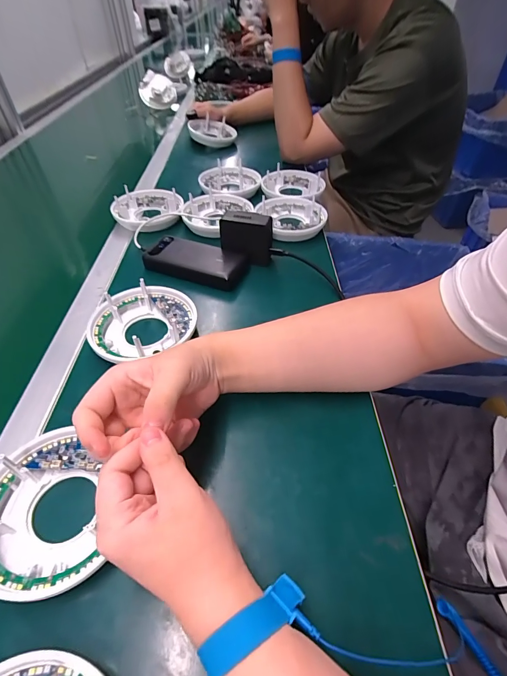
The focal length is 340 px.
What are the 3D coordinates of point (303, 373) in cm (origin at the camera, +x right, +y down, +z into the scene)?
(5.1, 3.7, 35.2)

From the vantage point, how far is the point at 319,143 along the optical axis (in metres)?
0.755

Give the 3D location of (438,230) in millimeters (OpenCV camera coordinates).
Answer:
(997, -579, 1859)

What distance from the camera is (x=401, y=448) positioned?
18.61 inches

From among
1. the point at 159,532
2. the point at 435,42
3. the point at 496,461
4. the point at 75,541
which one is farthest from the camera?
the point at 435,42

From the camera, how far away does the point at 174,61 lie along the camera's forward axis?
142.1cm

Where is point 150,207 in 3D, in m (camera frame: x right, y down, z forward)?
(-0.201, -0.256, 0.673)

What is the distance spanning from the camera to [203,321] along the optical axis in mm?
461

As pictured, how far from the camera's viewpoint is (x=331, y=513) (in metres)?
0.299

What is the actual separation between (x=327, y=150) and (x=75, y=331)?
0.660 metres

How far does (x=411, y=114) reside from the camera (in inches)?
29.25

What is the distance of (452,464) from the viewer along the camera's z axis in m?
0.436

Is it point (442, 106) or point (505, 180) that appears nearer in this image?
point (442, 106)

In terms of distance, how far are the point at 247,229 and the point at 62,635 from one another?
1.558ft

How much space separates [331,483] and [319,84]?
115.0 centimetres

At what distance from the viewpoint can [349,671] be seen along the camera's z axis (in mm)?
210

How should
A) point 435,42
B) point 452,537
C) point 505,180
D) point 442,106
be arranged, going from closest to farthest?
1. point 452,537
2. point 435,42
3. point 442,106
4. point 505,180

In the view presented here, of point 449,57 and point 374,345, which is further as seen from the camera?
point 449,57

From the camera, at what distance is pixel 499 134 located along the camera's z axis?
1.489 metres

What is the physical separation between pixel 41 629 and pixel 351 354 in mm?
335

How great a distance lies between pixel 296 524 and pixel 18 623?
0.702ft

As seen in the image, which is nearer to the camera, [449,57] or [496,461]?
[496,461]

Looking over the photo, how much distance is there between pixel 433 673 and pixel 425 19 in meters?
0.959
